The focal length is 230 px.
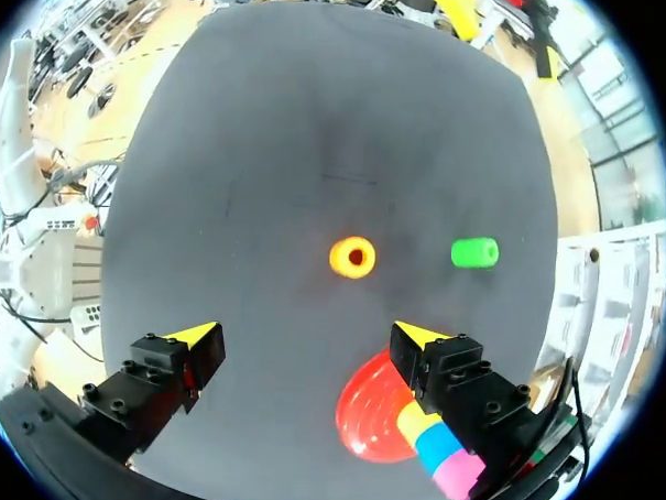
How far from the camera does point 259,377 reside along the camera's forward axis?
0.675 ft

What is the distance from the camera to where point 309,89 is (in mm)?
222

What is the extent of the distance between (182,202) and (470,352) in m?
0.266

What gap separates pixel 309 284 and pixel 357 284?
0.145ft

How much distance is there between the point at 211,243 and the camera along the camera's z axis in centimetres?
20.8

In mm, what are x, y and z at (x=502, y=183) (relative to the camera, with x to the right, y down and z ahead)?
(224, -85, 236)

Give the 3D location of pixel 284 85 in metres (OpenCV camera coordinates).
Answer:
(-0.053, -0.194, 0.220)

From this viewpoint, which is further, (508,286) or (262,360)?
(508,286)

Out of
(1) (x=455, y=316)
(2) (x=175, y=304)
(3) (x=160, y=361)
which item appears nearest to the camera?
(3) (x=160, y=361)

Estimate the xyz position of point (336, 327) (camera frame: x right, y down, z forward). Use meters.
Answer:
(0.004, 0.074, 0.214)

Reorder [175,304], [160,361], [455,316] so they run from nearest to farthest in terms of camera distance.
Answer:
[160,361], [175,304], [455,316]

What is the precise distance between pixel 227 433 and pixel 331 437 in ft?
0.421

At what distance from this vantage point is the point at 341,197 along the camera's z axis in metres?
0.219

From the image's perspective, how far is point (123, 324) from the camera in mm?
194

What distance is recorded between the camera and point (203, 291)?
20.5 centimetres

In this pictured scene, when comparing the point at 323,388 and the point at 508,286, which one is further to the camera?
the point at 508,286

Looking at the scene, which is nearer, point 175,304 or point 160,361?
point 160,361

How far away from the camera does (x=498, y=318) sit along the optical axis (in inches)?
8.99

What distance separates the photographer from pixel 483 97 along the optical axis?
24.2cm

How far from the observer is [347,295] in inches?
8.50

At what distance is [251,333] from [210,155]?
191mm

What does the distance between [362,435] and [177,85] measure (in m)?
0.495

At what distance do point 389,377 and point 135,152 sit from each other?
0.398 meters
